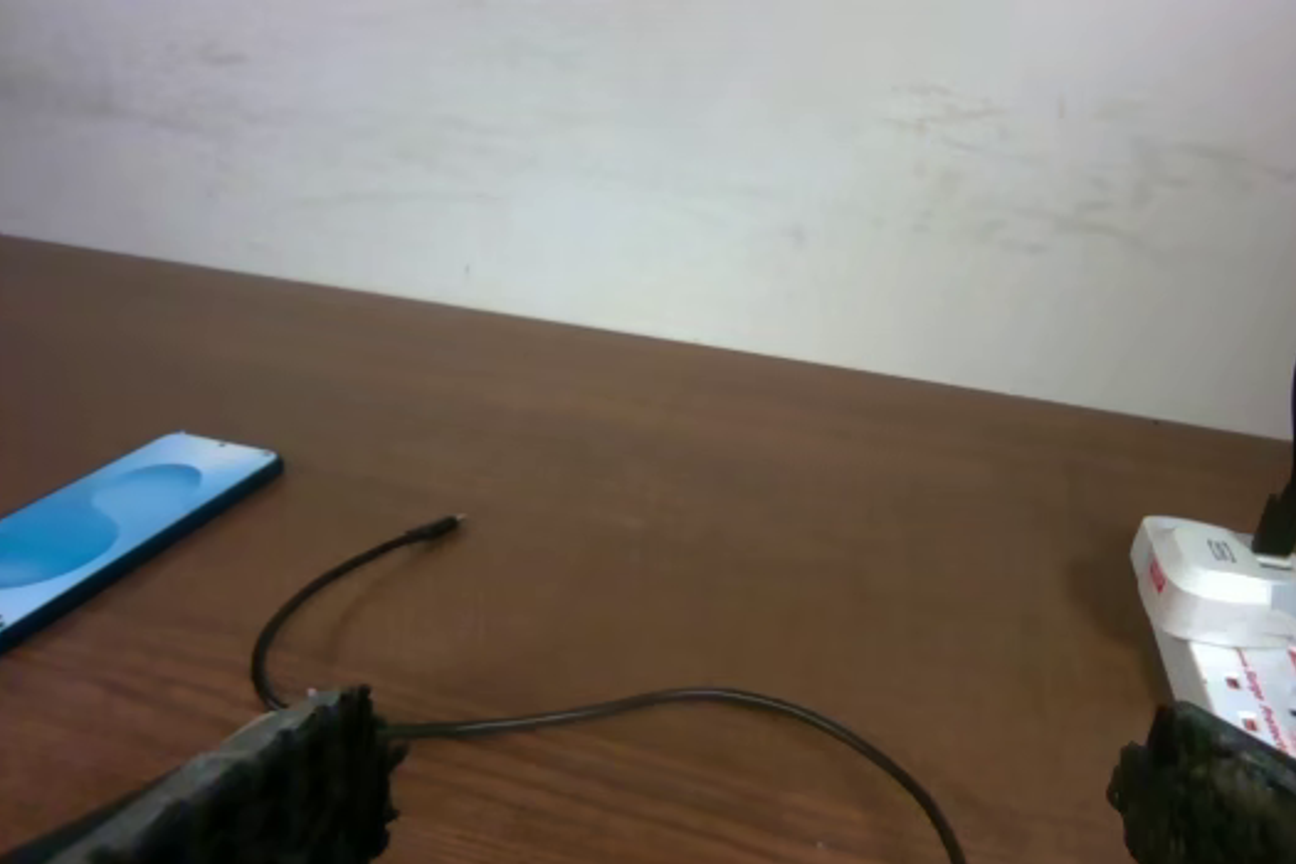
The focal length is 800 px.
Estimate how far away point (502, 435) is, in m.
0.490
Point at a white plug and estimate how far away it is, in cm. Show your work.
Location: (1225, 596)
Opposite edges: (1215, 644), (1242, 536)
Apparent size = √((1242 − 1215)² + (644 − 536)²) = 111 px
Actual size ≈ 5.0 cm
Depth = focal length × actual size ÷ apparent size = 800 × 5.0 ÷ 111 = 36.0 cm
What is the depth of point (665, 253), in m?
0.616
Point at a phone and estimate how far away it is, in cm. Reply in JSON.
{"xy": [99, 527], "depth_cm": 36.6}
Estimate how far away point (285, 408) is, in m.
0.495
